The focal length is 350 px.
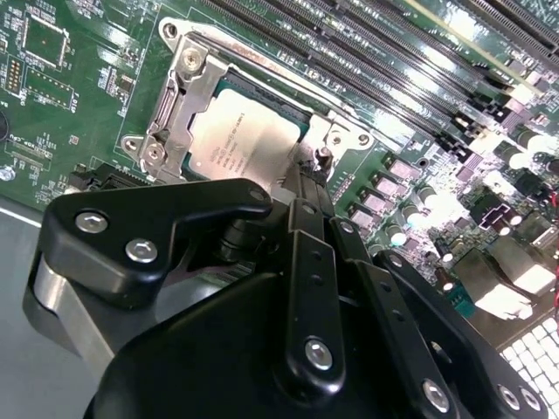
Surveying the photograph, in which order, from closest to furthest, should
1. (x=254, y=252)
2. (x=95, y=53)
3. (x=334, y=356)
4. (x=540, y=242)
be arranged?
1. (x=334, y=356)
2. (x=254, y=252)
3. (x=95, y=53)
4. (x=540, y=242)

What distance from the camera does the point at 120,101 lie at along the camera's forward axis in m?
0.154

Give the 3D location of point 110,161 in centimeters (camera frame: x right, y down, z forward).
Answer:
(-8.3, -2.3, 17.0)

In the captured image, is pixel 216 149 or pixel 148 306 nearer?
pixel 148 306

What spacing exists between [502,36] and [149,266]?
154 millimetres

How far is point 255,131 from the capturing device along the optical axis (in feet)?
0.491

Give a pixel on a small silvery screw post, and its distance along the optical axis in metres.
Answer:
[323, 156], 0.162 metres

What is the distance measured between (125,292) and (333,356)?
0.043 m

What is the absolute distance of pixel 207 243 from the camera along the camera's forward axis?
0.358 ft

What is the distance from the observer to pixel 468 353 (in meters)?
0.090

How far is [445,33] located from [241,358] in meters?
0.139

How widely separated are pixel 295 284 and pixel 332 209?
0.065 meters

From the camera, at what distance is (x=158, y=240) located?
0.252 feet

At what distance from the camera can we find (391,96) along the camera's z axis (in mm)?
148

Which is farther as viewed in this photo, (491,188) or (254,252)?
(491,188)

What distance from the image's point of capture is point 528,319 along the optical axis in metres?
0.172

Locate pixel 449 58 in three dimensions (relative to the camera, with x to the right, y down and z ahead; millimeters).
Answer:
(69, -60, 138)

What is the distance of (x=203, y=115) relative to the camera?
0.488ft
